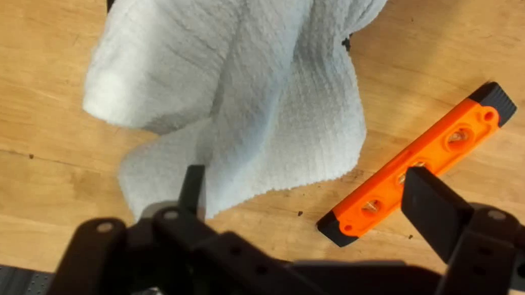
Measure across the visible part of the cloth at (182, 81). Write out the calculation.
Real size ≈ 14.1 cm
Opposite edges: (85, 81), (357, 81)
Size in pixels = 357 - 85 = 272 px
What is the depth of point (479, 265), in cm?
8.6
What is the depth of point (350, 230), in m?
0.406
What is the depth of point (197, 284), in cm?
9.6
